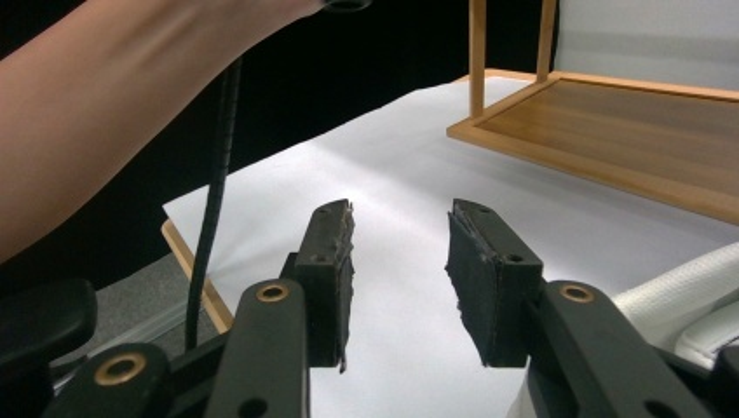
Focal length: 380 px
What's the depth of the bare bottom shelf at [628, 122] in this frame?
39.5 centimetres.

The surface at [474, 317] and the bare bottom shelf at [628, 122]: distance?
41.0 centimetres.

How far off is the surface at [387, 162] from whoever took this picture?
42.1 centimetres.

Can you tell me which is farther away, the surface at [345, 389] or the surface at [330, 352]?
The surface at [345, 389].

How far is the surface at [589, 237] beyond the surface at [537, 391] as seen from the camera?
20.7 centimetres.

Range to the surface at [687, 382]?
6.1 centimetres.

How far is the surface at [474, 317] from me, looking through this camera?
8.9 centimetres.

